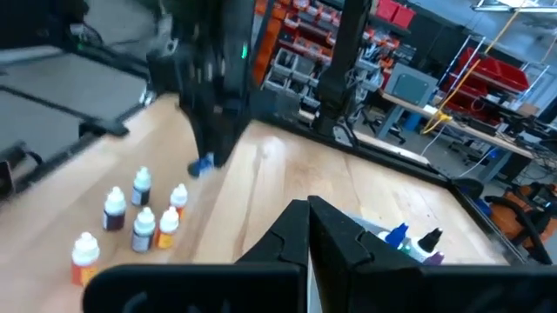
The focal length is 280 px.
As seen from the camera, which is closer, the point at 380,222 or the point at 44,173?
the point at 44,173

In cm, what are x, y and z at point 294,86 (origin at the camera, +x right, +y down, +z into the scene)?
(11.4, -55.9, 220.7)

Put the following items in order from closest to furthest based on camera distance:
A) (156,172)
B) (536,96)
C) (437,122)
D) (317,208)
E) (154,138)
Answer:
(317,208)
(156,172)
(154,138)
(437,122)
(536,96)

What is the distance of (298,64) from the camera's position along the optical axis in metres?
2.112

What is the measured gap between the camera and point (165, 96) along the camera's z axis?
1.921 feet

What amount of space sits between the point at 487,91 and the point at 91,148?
4.968 m

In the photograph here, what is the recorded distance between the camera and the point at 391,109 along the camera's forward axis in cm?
246.3

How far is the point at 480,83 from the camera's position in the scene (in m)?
4.019

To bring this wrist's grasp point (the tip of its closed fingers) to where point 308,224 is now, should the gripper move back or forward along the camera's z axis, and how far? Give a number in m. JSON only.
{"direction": "back", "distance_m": 0.029}

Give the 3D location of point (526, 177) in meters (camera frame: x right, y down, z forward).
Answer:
(2.815, 0.229, 3.186)

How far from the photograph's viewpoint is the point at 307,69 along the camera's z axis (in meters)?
2.138

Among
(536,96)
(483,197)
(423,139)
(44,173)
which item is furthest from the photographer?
(536,96)

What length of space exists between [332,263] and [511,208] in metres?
3.008

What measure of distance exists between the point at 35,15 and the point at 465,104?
492.1 centimetres

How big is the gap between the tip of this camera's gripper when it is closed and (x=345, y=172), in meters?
0.492

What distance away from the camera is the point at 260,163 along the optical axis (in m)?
0.493

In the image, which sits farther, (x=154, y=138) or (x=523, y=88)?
(x=523, y=88)

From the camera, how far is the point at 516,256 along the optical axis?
0.506 meters

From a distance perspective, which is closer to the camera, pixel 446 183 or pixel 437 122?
pixel 446 183

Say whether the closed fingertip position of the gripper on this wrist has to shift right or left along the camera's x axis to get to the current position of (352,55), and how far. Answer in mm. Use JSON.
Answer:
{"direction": "right", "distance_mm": 133}

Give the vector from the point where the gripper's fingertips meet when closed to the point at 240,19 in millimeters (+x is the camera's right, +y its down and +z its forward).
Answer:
(-50, -158, 174)

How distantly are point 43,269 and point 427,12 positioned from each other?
194.73 inches

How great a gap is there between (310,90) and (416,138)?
2102 millimetres

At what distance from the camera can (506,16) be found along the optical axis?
13.617 ft

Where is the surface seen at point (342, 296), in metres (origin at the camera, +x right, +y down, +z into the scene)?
(0.015, 0.033, 0.066)

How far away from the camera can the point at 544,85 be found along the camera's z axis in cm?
403.2

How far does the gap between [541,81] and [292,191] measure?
5313mm
